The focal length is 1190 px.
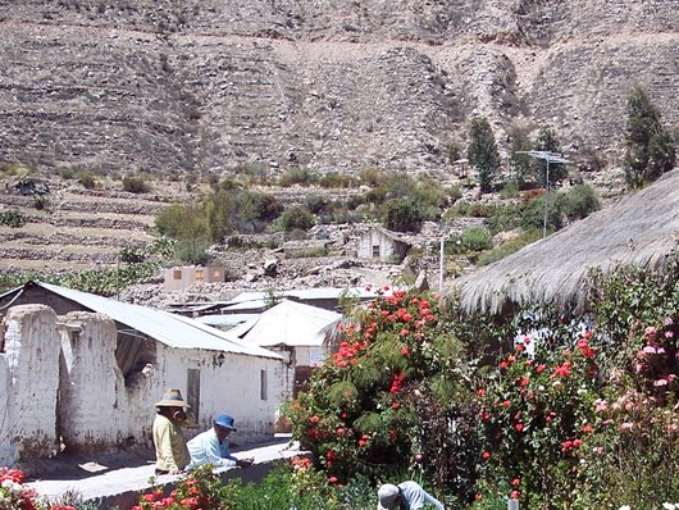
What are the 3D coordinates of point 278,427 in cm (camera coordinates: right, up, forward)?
(-146, -414, 2843)

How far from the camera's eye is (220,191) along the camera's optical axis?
5779 cm

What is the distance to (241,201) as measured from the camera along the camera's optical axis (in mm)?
55123

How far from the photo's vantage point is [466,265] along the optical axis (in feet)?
131

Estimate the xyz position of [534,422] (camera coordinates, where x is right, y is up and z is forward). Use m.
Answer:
(1.91, -1.63, 11.43)

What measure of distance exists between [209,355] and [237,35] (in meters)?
53.7

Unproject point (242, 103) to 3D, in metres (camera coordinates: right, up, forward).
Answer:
(-5.46, 8.59, 68.92)

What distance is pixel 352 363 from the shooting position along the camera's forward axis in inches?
511

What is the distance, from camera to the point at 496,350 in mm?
13270

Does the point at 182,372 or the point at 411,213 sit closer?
the point at 182,372

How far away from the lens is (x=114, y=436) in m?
19.3

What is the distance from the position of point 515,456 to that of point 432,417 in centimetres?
99

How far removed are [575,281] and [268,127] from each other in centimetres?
5638

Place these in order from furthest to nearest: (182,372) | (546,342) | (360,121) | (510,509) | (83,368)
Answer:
(360,121) → (182,372) → (83,368) → (546,342) → (510,509)

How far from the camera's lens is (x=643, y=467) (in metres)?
9.98

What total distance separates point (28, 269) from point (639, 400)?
39.4 metres

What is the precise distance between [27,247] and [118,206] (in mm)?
6814

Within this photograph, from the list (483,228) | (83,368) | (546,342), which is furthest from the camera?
(483,228)

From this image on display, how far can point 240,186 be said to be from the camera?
59209mm

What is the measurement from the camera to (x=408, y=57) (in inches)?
2883

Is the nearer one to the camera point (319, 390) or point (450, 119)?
point (319, 390)

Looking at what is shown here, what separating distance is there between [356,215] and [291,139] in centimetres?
1573

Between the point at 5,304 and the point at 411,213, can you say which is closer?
the point at 5,304
